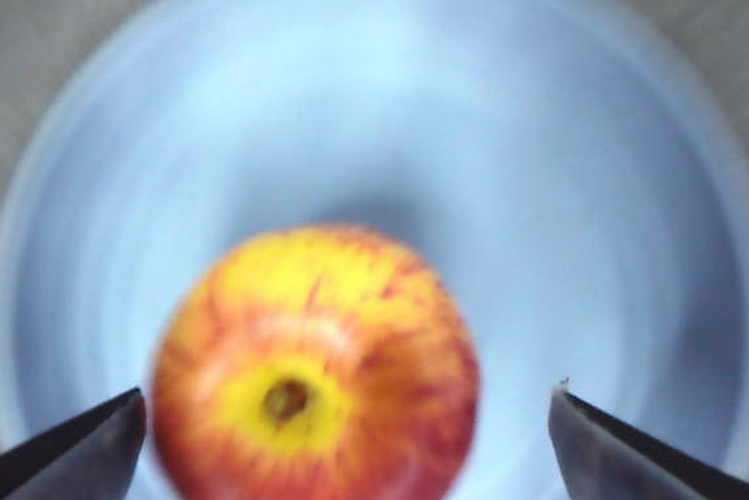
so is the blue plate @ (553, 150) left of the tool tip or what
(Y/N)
N.

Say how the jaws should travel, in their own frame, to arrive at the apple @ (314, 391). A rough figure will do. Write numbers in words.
Eight millimetres left; fifteen millimetres up; twenty millimetres back.

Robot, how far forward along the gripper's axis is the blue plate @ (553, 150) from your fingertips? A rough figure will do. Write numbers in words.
Sixty-one millimetres.

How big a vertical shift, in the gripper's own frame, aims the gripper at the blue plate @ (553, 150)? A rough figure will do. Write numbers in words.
Forty-eight millimetres up.

